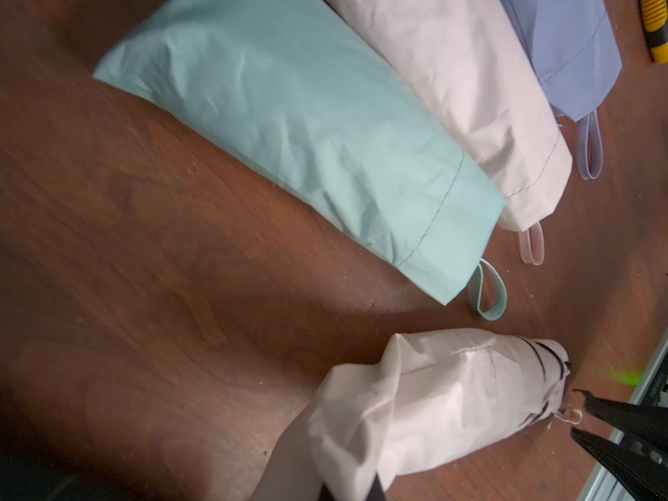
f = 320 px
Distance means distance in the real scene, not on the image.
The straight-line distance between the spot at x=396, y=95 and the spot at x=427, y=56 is 2.6 cm.
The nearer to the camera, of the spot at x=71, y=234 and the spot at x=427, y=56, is the spot at x=71, y=234.
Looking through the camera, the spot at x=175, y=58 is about 11.2 cm away.
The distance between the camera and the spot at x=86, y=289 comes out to 13.1 cm.
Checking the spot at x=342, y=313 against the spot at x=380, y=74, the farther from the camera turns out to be the spot at x=342, y=313.
